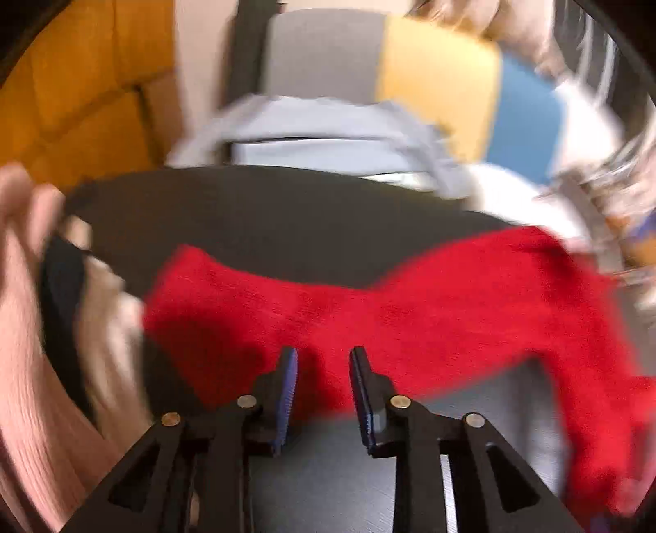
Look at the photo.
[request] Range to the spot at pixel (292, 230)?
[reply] 273 mm
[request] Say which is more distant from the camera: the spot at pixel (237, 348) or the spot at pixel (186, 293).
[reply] the spot at pixel (186, 293)
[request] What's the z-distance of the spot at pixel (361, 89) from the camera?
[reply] 614 mm
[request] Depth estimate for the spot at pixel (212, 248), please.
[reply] 254 mm
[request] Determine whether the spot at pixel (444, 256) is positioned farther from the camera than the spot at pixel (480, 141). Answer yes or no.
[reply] no
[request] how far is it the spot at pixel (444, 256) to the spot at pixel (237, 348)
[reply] 212 mm
